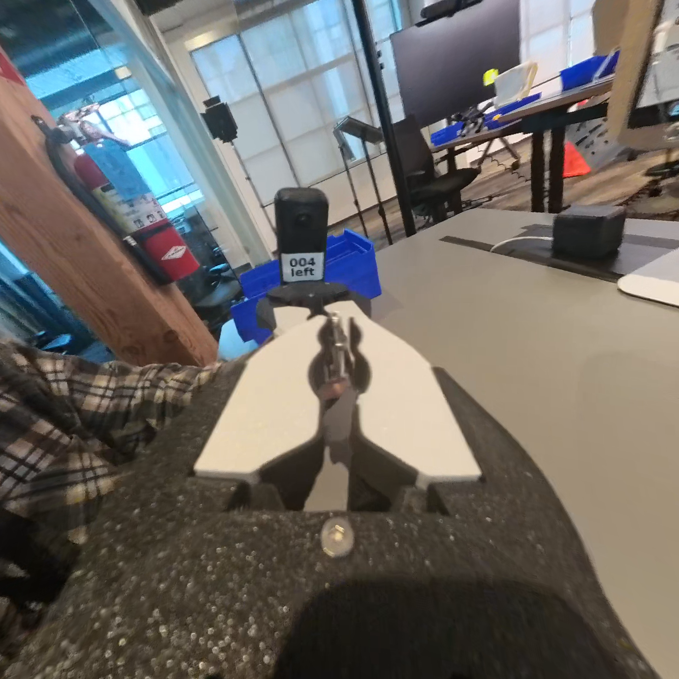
Q1. Tell me how far into the scene pixel (78, 339) sits, measured from the camera.
a) 0.92 m
b) 2.23 m
c) 1.43 m
d) 3.46 m
A1. d) 3.46 m

Q2. Which is further into the scene, pixel (437, 478) or pixel (511, 91)?
a) pixel (511, 91)
b) pixel (437, 478)
A2. a) pixel (511, 91)

Q3. Guess how far pixel (29, 337) is from the lens.
a) 3.14 m
b) 1.79 m
c) 1.03 m
d) 5.50 m
A3. a) 3.14 m

Q4. For pixel (239, 251) and pixel (590, 135), how much farther from the camera is the first?
a) 2.48 m
b) 5.08 m
A4. a) 2.48 m

Q5. For this image, determine the depth of pixel (480, 44).
a) 1.65 m
b) 3.41 m
A5. b) 3.41 m

